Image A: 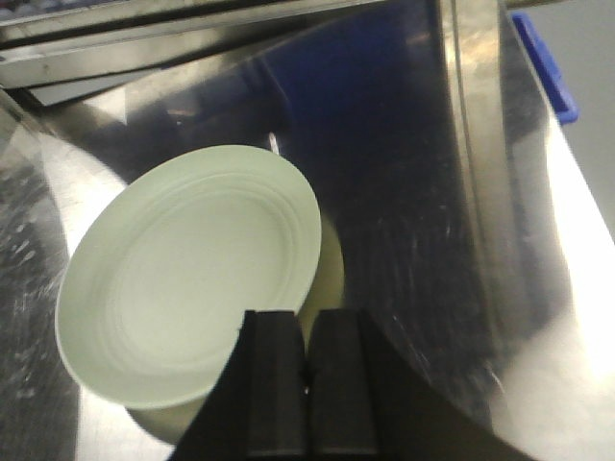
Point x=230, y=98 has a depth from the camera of 51.9 cm.
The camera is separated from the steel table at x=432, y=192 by 35.7 cm.
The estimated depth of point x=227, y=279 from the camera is 36.1 cm.
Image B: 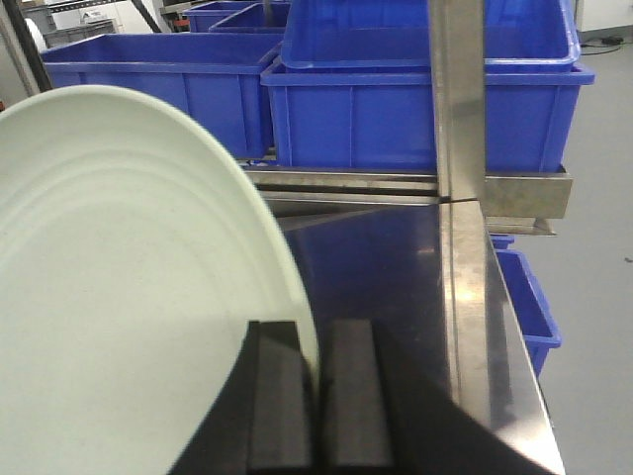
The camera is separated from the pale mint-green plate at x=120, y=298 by 18.8 cm.
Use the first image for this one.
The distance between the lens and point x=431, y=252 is 32.8 cm.
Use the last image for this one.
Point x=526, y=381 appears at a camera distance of 40.4 cm.
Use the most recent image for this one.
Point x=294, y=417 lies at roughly 8.2 cm from the camera.
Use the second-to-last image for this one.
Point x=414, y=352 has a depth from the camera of 29.0 cm.
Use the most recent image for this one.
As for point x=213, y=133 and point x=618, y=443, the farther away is point x=618, y=443.
